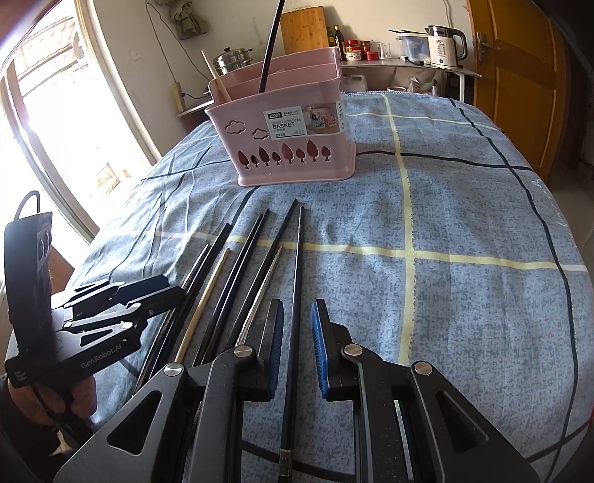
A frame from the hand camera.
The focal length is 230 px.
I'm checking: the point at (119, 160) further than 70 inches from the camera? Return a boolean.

True

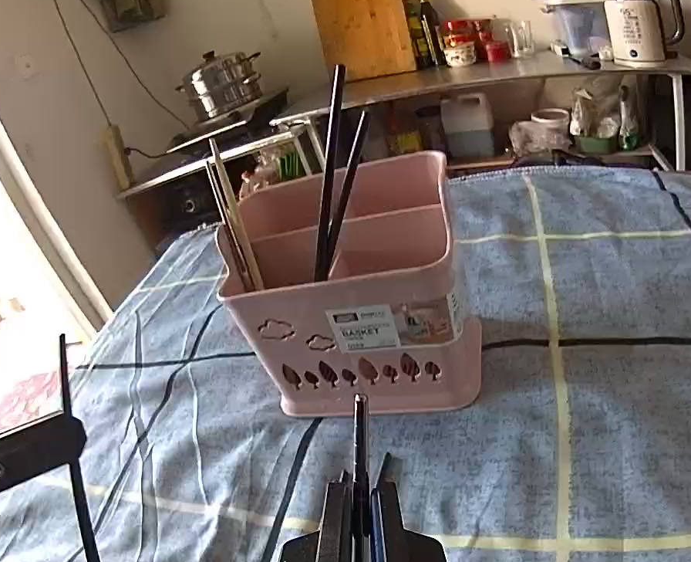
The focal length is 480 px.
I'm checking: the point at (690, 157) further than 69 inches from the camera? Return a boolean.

False

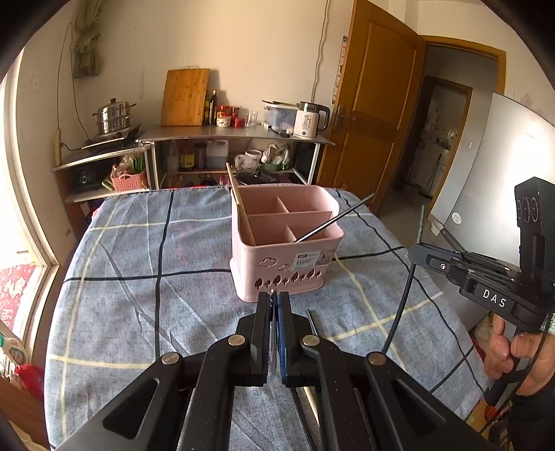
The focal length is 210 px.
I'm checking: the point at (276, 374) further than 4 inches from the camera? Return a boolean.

True

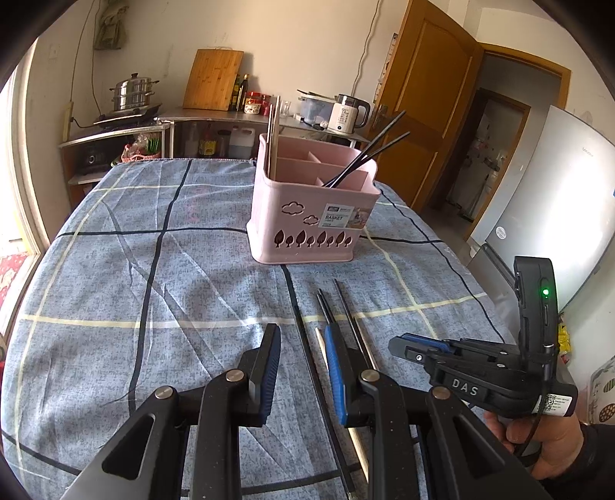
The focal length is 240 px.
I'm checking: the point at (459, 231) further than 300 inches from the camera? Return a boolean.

False

